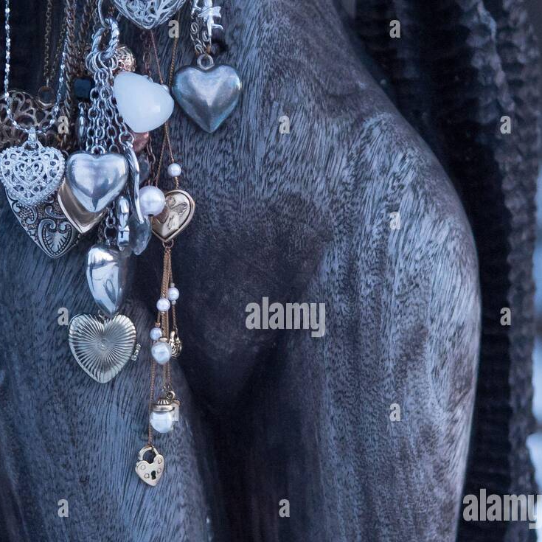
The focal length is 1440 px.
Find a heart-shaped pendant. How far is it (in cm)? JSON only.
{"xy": [25, 121], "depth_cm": 59.6}
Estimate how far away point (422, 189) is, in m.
0.588
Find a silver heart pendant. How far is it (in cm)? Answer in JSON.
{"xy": [46, 226], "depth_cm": 59.0}
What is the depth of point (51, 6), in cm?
60.5
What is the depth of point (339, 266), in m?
0.585
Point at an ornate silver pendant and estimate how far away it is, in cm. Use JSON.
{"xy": [30, 171], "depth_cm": 58.4}
